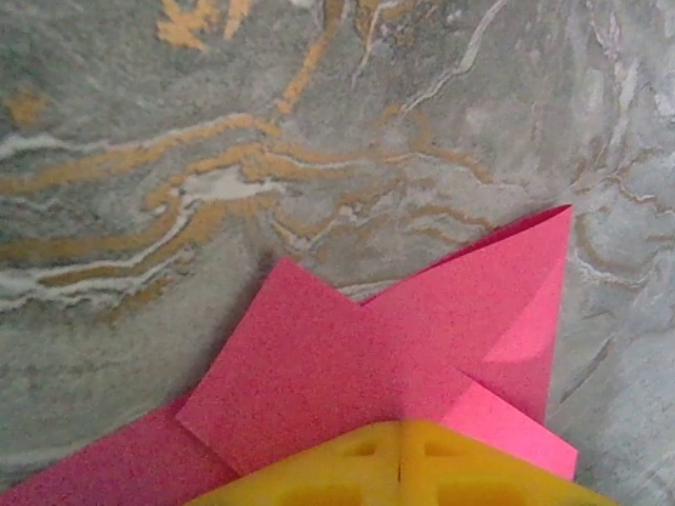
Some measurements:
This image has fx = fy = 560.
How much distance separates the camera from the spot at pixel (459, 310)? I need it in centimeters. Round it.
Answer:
9 cm
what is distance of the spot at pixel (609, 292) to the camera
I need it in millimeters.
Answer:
131 mm
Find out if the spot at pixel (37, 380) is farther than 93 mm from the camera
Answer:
No
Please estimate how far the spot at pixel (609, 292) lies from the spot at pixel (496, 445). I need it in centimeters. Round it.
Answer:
5 cm
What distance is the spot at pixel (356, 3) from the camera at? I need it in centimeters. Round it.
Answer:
6 cm
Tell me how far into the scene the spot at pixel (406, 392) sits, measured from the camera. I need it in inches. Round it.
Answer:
3 in
